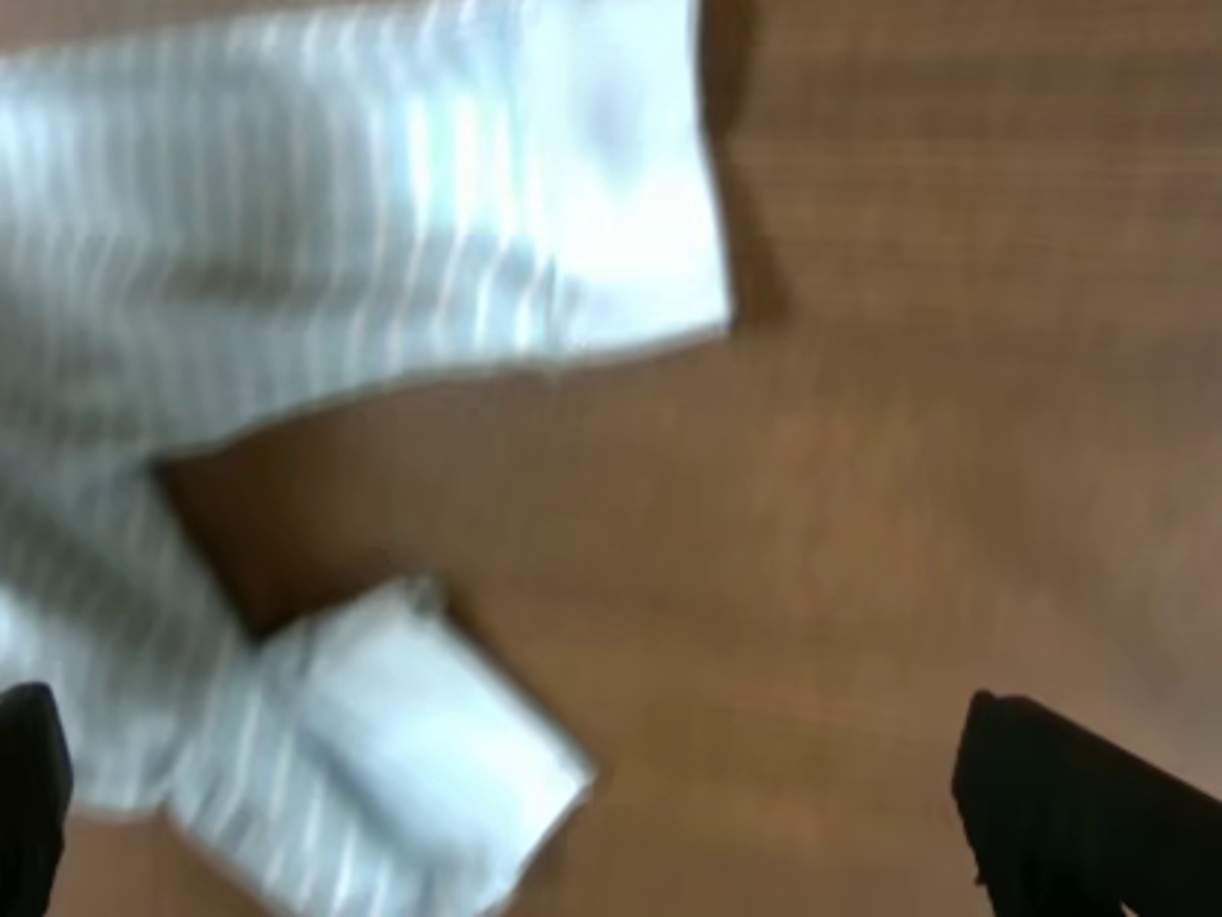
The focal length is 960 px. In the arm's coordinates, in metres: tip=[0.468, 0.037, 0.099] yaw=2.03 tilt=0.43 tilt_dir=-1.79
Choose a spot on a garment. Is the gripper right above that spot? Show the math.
Garment: at (69, 257)
Spot straight below the gripper: (713, 473)
Offset right in the picture ≈ -0.171 m
Offset up in the picture ≈ 0.041 m
Picture right, in the arm's axes = (cos(yaw), sin(yaw)) = (cos(2.03), sin(2.03)) = (-0.443, 0.896)
Picture up, in the arm's axes = (-sin(yaw), cos(yaw)) = (-0.896, -0.443)
Move = offset right × picture right + offset up × picture up = -0.171 × (-0.443, 0.896) + 0.041 × (-0.896, -0.443) = (0.039, -0.171) m
Goal = tip + move = (0.468, 0.037) + (0.039, -0.171) = (0.507, -0.134) m
Length of the move = √(0.039² + (-0.171)²) = 0.175 m
Lined up (within 0.02 m)? 0.175 ≥ 0.02, so no
